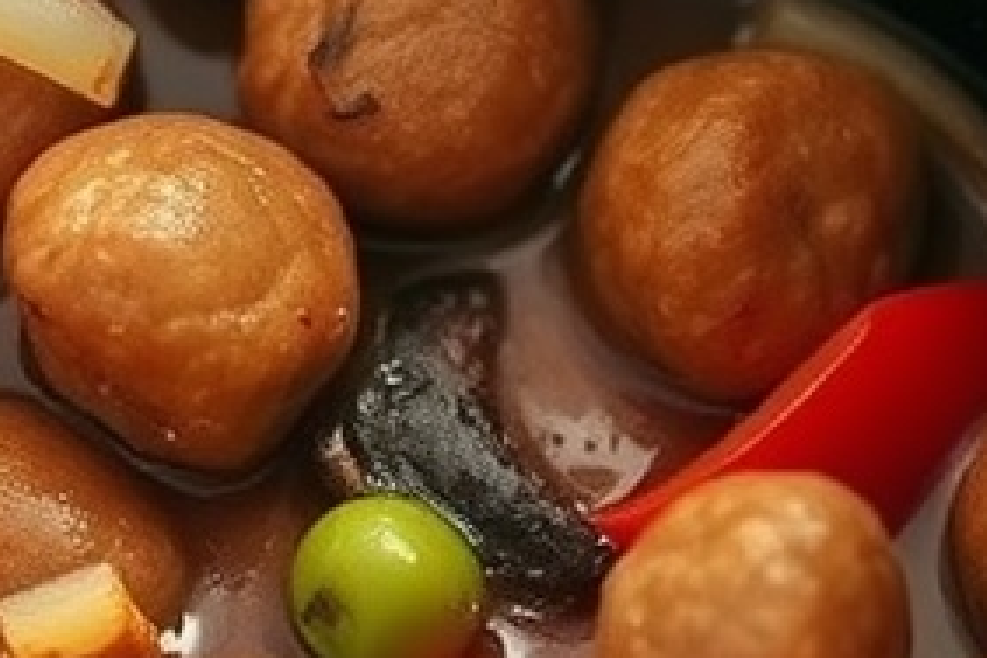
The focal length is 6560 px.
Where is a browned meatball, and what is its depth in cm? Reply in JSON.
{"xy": [183, 285], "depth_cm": 60.2}
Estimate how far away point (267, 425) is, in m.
0.613
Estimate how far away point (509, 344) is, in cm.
62.9
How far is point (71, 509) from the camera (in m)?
0.605
